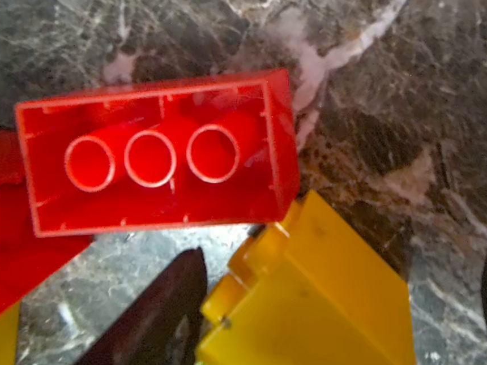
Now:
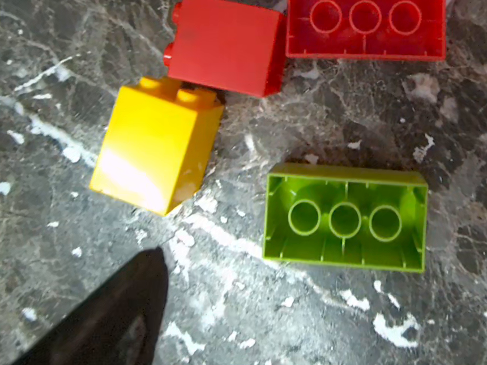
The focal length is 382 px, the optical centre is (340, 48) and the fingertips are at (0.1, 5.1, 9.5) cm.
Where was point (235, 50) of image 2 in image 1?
out of view
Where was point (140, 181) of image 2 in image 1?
out of view
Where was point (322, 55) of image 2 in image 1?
[90, 229]
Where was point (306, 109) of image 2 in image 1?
[133, 263]
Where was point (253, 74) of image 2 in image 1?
out of view
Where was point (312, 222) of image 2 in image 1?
out of view
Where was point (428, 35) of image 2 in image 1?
[252, 183]
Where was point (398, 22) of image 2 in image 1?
[204, 163]
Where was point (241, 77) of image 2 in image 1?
out of view
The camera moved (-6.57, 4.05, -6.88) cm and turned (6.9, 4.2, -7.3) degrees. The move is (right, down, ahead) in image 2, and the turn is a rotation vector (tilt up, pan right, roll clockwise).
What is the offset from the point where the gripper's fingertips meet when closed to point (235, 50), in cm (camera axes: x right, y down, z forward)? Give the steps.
Same point in image 1: out of view, so can't triangulate
Estimated depth ≈ 14.5 cm
Right of the camera = (x - centre x) · depth / focal length = (235 - 340) · 14.5 / 382 = -4.0 cm
Down from the camera = (y - centre y) · depth / focal length = (50 - 48) · 14.5 / 382 = 0.1 cm
From the fingertips = (right, down, depth) - fingertips = (-4.0, 0.1, 14.5) - (0.1, 5.1, 9.5) = (-4.1, -5.0, 5.0) cm
If I closed now, would that point be between the fingertips? no
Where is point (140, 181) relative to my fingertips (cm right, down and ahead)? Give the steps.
Same point in image 1: out of view, so can't triangulate
Estimated depth ≈ 14.4 cm
Right of the camera ≈ -7.5 cm
Down from the camera ≈ 4.7 cm
From the fingertips = (right, down, depth) - fingertips = (-7.5, 4.7, 14.4) - (0.1, 5.1, 9.5) = (-7.6, -0.4, 4.9) cm
If I closed now, would that point be between the fingertips? no
